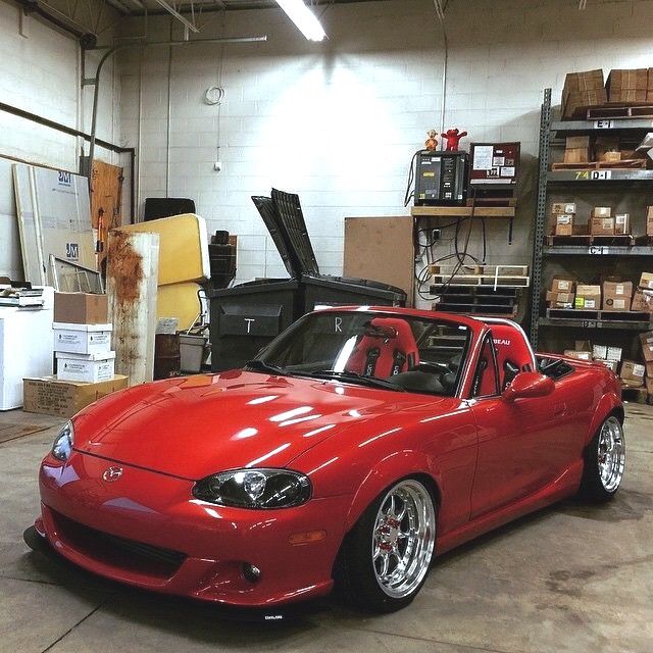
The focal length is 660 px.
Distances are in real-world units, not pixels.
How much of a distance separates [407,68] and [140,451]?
8.13 m

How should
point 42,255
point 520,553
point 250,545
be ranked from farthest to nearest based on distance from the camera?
point 42,255 > point 520,553 > point 250,545

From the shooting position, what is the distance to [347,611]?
225 centimetres

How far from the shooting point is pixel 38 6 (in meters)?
8.29

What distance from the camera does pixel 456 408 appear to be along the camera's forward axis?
2.63 meters

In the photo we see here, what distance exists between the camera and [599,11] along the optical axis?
332 inches

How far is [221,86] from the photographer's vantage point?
9.77m

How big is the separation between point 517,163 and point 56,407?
5844mm

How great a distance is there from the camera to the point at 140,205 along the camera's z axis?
1017 centimetres

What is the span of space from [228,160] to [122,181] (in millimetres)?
1720

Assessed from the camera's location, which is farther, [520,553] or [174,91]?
[174,91]

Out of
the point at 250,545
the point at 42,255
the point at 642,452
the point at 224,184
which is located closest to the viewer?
the point at 250,545

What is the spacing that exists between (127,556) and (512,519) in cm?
176

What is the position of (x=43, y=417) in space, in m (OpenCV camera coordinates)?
(-2.33, 0.75, 5.45)

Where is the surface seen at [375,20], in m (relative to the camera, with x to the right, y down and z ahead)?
(0.69, -4.24, 9.18)

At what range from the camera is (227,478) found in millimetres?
2004

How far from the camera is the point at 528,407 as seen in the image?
9.81 ft

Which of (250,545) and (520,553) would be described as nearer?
(250,545)

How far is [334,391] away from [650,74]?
6.70 m

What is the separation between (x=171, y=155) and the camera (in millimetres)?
10000

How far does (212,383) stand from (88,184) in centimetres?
718

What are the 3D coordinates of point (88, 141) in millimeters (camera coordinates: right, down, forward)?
(-3429, -2666, 9516)
